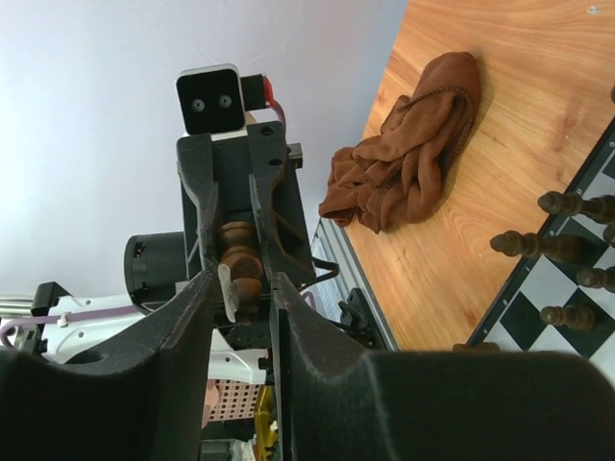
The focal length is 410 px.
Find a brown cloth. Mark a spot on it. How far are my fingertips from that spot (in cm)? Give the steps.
Where the fingertips would meet: pixel (241, 282), depth ≈ 14.9 cm
Brown cloth: pixel (388, 172), depth ≈ 44.7 cm
Forward = object depth − fingertip depth = 44.7 − 14.9 = 29.8 cm
Right of the fingertips ≈ 14.7 cm
Down from the fingertips ≈ -8.0 cm
Straight-line distance = √(forward² + right² + down²) = √(29.8² + 14.7² + (-8.0)²) = 34.2 cm
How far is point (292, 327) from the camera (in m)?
0.092
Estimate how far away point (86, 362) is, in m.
0.067
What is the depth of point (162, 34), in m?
0.563
